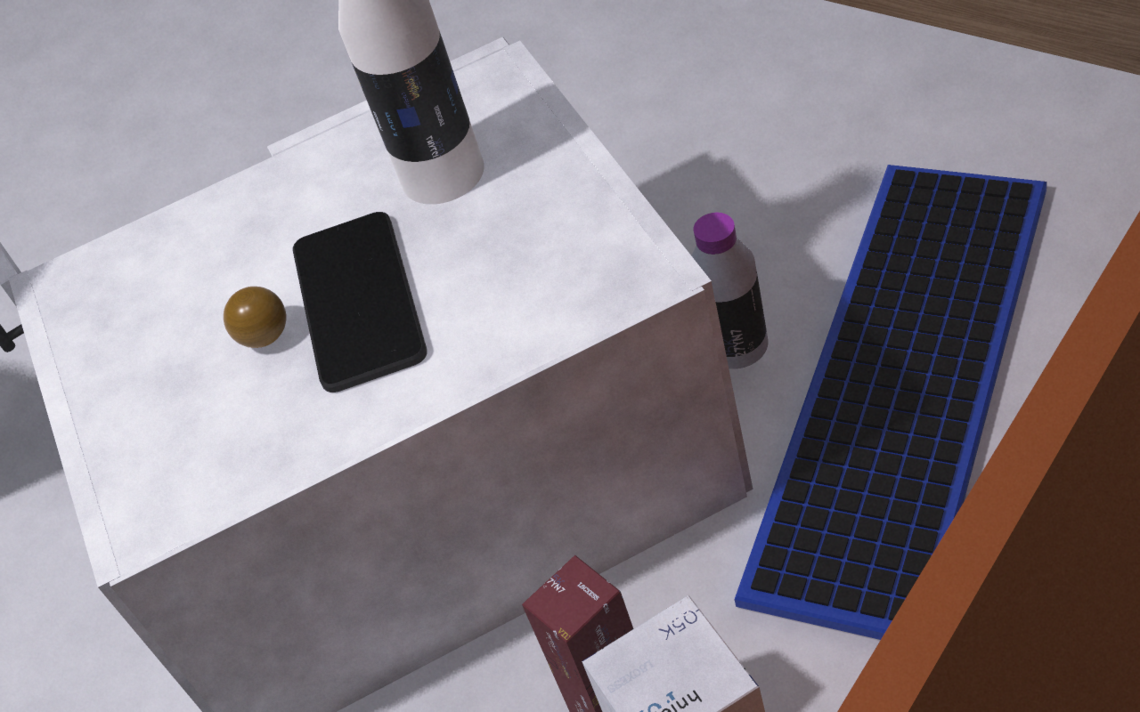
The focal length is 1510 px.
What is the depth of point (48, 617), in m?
1.164
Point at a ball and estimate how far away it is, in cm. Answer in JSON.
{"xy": [255, 317], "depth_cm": 95.3}
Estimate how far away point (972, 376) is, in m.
1.109
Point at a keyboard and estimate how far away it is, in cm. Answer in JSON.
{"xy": [895, 400], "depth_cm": 110.9}
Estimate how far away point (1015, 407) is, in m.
1.105
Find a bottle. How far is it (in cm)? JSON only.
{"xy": [732, 288], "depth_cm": 111.3}
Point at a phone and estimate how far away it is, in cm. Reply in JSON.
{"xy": [358, 303], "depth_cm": 97.8}
